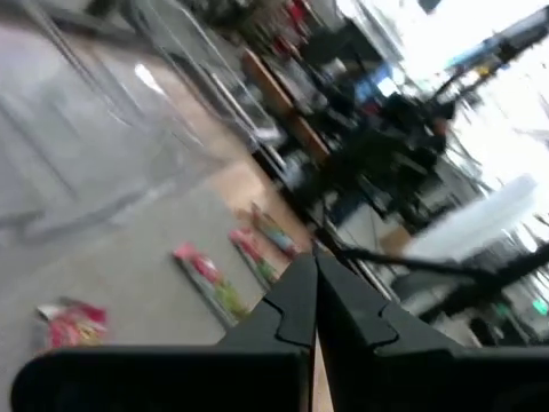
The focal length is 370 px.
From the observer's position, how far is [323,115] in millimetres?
600

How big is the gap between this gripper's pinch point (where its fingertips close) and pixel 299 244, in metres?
0.536

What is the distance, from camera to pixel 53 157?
30.2 cm

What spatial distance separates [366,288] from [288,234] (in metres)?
0.552

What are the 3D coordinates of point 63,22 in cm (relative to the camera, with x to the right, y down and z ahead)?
(-24.5, -21.3, 43.5)

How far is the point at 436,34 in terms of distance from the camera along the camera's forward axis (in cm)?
365.8

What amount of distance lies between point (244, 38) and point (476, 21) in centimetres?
279.3

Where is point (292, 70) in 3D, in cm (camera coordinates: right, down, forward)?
(11.2, -83.7, 229.3)

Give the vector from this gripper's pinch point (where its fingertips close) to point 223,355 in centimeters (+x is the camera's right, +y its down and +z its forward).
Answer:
(-1.8, -0.6, -7.4)

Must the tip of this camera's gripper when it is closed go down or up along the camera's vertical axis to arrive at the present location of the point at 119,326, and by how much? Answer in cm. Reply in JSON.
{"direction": "down", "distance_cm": 6.3}

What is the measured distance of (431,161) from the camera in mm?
554

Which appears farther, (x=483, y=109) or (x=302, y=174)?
(x=483, y=109)

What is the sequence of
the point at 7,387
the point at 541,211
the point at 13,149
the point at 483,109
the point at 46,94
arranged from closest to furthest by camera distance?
the point at 7,387, the point at 13,149, the point at 46,94, the point at 541,211, the point at 483,109

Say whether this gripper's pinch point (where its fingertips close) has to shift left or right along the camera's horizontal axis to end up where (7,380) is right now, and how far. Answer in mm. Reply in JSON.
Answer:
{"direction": "left", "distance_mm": 145}

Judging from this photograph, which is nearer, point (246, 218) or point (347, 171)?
point (246, 218)

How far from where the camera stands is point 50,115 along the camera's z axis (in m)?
0.332

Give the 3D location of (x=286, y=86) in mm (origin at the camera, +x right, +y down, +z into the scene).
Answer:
(63, -608, 1890)

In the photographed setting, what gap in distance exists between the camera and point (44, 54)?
14.93 inches

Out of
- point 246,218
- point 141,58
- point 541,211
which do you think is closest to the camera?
point 246,218

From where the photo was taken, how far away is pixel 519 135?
4093 millimetres

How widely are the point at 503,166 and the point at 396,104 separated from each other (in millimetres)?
4360

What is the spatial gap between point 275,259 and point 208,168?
0.159 metres

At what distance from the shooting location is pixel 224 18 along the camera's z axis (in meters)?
4.925

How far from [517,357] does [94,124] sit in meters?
0.409

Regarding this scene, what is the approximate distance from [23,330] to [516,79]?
4920mm

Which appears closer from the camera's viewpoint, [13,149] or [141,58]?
[13,149]

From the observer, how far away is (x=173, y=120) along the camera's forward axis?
53.5cm
